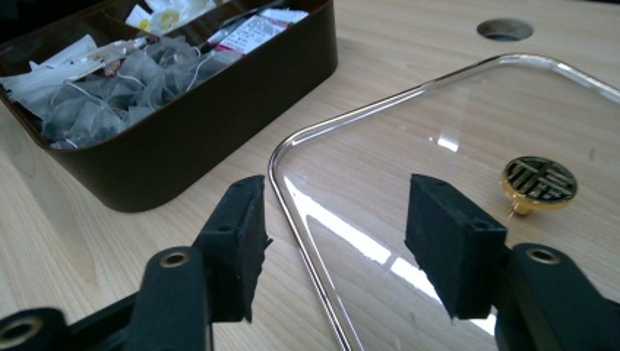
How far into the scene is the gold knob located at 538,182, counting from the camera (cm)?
15.9cm.
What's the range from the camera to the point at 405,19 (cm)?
35.5cm.
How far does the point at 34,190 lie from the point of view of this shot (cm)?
25.6cm.
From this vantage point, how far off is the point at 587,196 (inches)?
7.1in.
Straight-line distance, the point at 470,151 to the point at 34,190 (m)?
0.336m.
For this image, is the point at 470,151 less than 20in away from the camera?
Yes.
